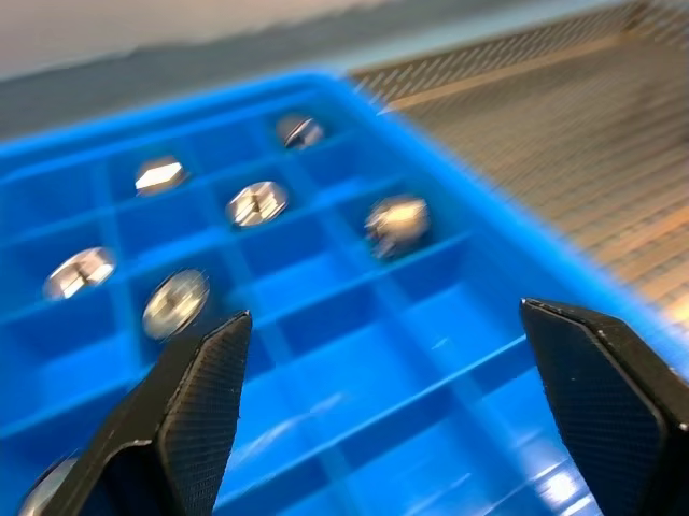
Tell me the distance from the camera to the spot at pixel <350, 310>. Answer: 20.6 cm.
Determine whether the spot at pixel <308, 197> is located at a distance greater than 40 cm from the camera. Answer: No.
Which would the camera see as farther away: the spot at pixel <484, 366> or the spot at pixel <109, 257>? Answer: The spot at pixel <109, 257>.
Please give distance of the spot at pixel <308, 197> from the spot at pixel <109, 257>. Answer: 11.3 cm.
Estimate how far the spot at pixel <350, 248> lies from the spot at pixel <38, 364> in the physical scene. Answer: 16.2 cm.
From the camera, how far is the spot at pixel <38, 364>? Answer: 20.1 cm.
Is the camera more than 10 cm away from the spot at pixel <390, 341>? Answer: Yes.
